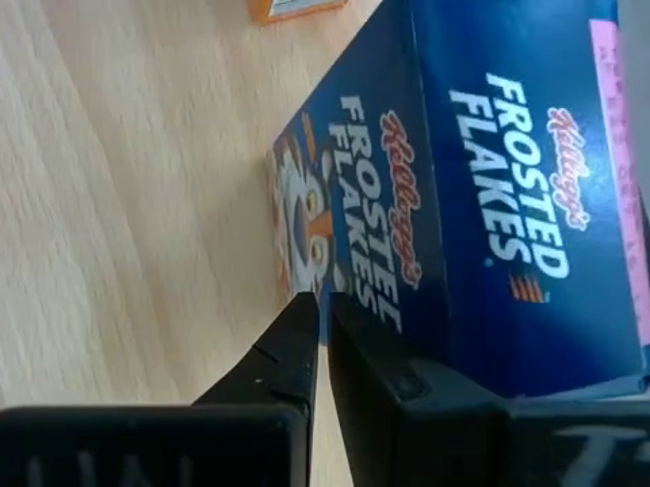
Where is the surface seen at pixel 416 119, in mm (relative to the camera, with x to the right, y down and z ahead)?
(16, -21, 78)

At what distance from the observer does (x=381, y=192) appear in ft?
0.300

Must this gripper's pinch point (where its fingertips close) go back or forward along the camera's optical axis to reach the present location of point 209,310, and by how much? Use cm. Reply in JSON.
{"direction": "forward", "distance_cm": 6.7}

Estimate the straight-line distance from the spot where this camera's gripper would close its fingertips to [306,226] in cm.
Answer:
3.6

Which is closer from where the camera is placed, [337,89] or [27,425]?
[27,425]

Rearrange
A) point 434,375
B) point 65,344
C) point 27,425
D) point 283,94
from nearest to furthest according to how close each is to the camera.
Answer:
1. point 27,425
2. point 434,375
3. point 65,344
4. point 283,94

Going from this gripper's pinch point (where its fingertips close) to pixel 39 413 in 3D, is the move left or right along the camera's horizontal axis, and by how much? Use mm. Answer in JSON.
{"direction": "left", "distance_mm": 25}

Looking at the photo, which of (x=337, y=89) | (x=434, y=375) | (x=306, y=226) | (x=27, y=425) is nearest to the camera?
(x=27, y=425)

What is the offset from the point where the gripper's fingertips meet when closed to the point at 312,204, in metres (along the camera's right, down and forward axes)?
(-0.006, -0.029, 0.022)

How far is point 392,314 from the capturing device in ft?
0.296

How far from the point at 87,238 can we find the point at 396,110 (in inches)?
5.35

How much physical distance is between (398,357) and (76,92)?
0.165m

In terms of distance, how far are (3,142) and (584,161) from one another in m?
0.187

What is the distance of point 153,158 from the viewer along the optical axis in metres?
0.174

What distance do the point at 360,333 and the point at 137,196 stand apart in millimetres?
126

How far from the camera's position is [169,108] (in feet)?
0.580

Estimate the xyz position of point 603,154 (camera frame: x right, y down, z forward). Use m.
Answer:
(0.048, -0.015, 0.080)

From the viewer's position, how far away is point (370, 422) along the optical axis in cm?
7.2

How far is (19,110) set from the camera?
161 mm

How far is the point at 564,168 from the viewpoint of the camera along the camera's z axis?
0.078 meters

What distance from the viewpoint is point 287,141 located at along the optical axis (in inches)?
5.96

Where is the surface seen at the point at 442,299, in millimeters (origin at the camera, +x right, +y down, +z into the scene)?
(19, 9, 75)

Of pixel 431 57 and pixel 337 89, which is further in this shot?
pixel 337 89

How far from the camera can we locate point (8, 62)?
0.527ft

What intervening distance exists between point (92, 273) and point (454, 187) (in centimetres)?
14.6

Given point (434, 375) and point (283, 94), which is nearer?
point (434, 375)

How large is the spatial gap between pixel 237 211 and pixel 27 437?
0.501ft
